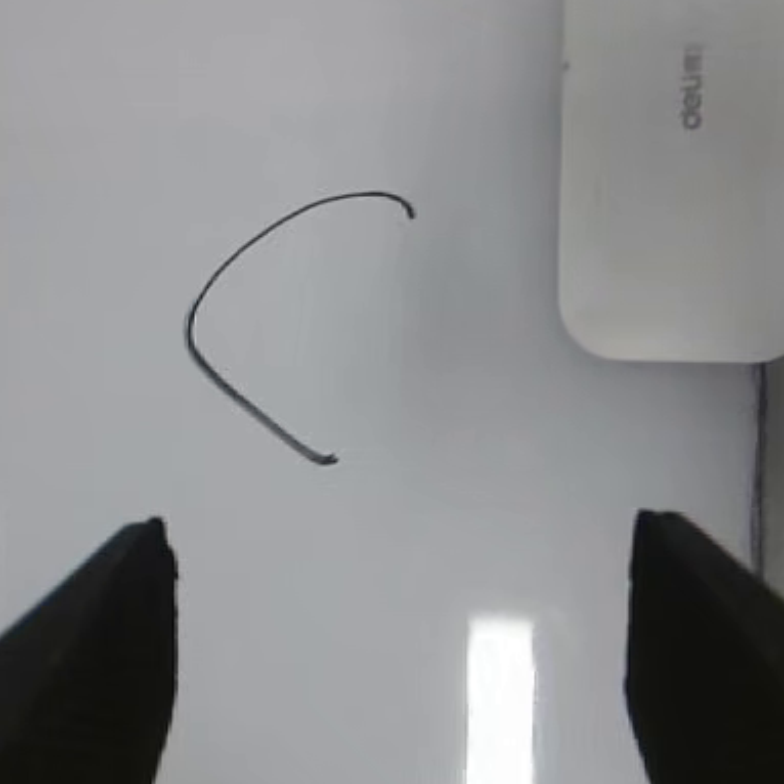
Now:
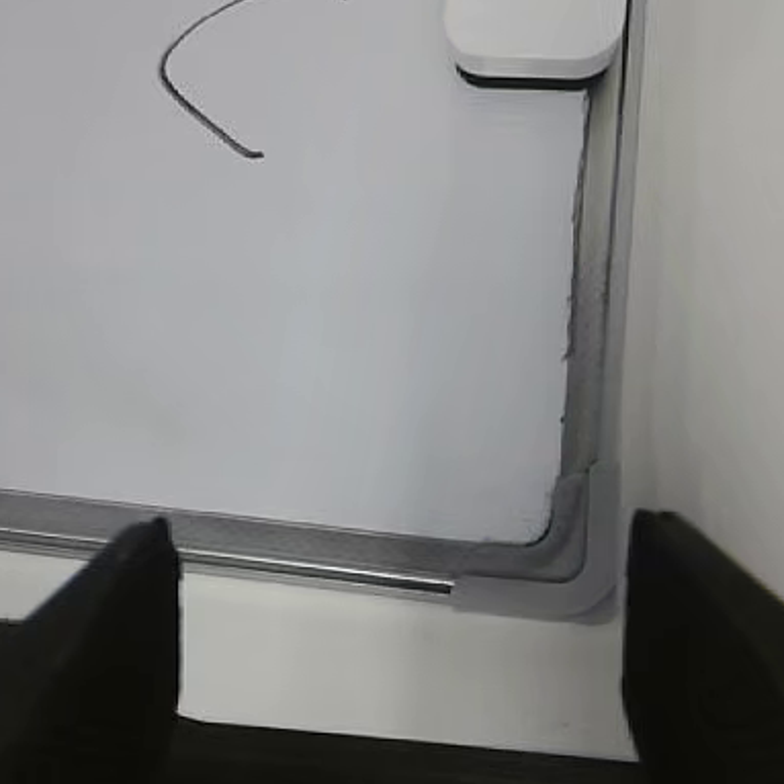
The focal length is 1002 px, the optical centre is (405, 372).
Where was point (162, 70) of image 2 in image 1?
[190, 338]
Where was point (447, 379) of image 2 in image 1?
[601, 778]
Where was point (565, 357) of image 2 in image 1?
hidden
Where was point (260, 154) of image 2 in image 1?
[334, 458]
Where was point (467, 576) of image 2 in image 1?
out of view
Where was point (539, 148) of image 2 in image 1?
[696, 447]
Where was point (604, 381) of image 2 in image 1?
out of view
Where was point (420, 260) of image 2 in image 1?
[551, 611]
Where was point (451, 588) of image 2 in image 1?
out of view
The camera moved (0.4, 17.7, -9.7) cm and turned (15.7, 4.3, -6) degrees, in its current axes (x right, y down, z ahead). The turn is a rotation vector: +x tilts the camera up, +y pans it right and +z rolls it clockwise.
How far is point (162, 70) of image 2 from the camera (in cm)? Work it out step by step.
Match in image 1: (190, 338)
Lens distortion: small
Without the rotation = (190, 338) rotated by (-15.7, -4.3, 6) degrees = (93, 591)
Parallax in y = 591 − 70 = 521 px
Pixels from centre = 591 − 372 = 219 px
Depth = (focal length × move down − pixels from centre × move ahead) / parallax = (1002 × 17.7 − 219 × (-9.7)) / 521 = (17735.4 − (-2124.3)) / 521 = 19859.7 / 521 = 38.1 cm
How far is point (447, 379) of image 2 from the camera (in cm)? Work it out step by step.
Match in image 1: (601, 778)
Lens distortion: small
Without the rotation = (601, 778) rotated by (-15.7, -4.3, 6) degrees = (484, 1159)
Parallax in y = 1159 − 379 = 780 px
Pixels from centre = 1159 − 372 = 787 px
Depth = (focal length × move down − pixels from centre × move ahead) / parallax = (1002 × 17.7 − 787 × (-9.7)) / 780 = (17735.4 − (-7633.9)) / 780 = 25369.3 / 780 = 32.5 cm
